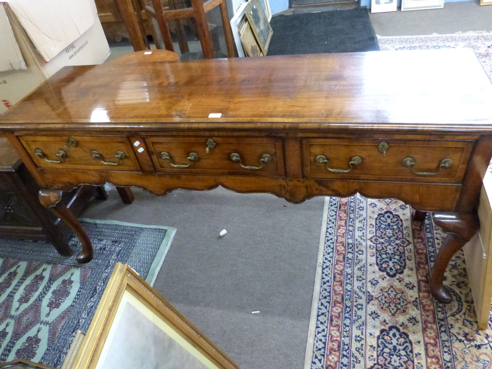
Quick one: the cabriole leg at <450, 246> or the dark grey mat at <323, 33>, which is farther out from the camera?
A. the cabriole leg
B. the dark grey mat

B

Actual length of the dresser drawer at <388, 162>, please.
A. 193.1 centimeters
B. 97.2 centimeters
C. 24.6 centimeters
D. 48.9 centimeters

D

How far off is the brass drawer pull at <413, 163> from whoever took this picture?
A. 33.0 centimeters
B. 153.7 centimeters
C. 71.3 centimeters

B

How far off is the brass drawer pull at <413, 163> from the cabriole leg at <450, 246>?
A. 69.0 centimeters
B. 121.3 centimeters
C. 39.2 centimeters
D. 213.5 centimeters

C

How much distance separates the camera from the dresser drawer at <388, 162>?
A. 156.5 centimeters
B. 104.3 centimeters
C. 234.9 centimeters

A

